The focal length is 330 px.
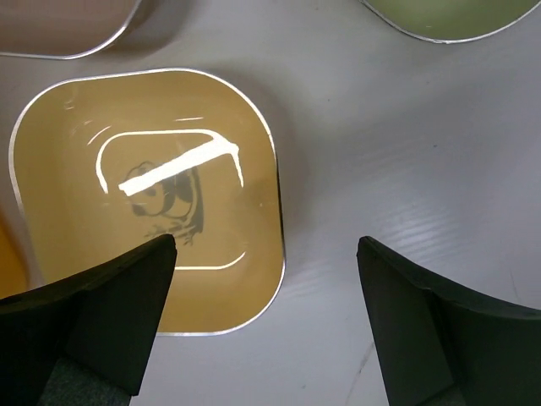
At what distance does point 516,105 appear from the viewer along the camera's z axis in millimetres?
177

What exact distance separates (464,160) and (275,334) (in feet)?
0.527

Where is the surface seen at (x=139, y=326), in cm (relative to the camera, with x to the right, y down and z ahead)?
(-4.7, 4.2, 11.1)

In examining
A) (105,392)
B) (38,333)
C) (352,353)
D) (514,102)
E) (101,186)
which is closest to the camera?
(38,333)

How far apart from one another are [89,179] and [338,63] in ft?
0.527

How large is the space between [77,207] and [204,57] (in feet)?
0.385

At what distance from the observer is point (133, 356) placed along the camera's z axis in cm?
10.7

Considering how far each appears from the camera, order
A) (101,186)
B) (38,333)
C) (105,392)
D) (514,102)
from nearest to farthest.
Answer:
(38,333) → (105,392) → (514,102) → (101,186)

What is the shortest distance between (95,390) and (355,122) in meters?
0.164

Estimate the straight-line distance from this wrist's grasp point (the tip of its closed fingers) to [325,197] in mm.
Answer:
63

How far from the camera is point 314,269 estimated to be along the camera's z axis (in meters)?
0.210

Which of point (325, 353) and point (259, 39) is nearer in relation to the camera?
point (259, 39)

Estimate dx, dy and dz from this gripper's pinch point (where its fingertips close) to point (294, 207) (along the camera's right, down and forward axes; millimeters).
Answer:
(16, -15, 51)

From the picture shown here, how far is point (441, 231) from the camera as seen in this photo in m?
0.197

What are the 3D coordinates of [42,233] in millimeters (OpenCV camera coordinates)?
(-136, 19, 189)

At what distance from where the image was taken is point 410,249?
0.202m

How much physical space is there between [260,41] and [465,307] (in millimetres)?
161

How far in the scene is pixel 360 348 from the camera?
22.2 centimetres

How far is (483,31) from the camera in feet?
0.508

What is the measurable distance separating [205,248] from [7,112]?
0.477 feet

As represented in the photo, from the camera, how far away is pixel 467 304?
0.072 meters

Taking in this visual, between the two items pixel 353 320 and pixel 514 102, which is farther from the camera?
pixel 353 320

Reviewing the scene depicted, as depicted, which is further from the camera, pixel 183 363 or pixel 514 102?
pixel 183 363

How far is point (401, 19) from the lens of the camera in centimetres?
16.6

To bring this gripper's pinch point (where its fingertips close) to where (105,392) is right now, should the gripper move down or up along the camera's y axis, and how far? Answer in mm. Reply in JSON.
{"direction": "down", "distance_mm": 33}

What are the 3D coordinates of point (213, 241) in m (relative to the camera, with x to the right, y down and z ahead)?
(-0.040, 0.026, 0.208)

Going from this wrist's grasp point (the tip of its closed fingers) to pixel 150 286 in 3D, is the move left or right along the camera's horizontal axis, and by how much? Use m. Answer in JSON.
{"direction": "left", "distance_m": 0.040}
